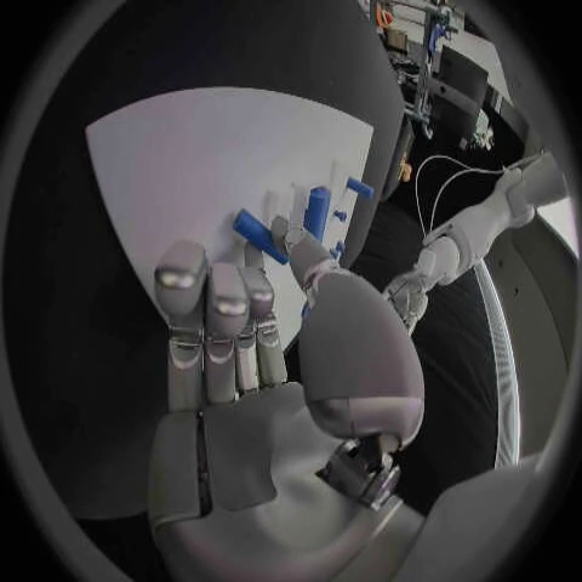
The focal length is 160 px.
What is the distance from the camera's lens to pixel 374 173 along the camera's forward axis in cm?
36.6

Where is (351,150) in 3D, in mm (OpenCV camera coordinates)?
(98, -167, 200)

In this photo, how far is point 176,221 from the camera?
0.082m

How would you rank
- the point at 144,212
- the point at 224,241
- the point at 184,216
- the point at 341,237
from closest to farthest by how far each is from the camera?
the point at 144,212
the point at 184,216
the point at 224,241
the point at 341,237

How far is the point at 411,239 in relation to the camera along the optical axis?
1.805 meters

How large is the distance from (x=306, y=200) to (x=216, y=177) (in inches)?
4.48

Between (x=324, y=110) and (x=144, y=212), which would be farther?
(x=324, y=110)

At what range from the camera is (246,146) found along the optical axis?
0.305 feet

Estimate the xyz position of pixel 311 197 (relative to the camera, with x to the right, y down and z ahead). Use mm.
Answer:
(24, -72, 147)

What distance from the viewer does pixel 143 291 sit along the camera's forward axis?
8.3 centimetres

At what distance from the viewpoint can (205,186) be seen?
0.284 ft

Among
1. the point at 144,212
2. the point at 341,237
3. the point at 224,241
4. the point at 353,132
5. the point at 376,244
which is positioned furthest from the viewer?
the point at 376,244

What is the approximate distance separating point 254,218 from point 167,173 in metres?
0.066

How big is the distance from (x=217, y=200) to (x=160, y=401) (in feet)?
0.566

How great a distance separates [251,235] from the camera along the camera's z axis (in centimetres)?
12.1

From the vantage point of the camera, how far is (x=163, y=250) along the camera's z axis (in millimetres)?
82

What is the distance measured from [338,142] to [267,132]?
0.121 m

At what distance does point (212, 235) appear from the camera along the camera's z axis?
10.8cm

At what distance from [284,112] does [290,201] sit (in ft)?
0.233

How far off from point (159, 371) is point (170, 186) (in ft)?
0.419

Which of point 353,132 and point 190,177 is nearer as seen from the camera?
point 190,177

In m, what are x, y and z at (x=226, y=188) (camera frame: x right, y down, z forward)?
(-0.041, -0.055, 0.099)

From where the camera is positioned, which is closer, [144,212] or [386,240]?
[144,212]
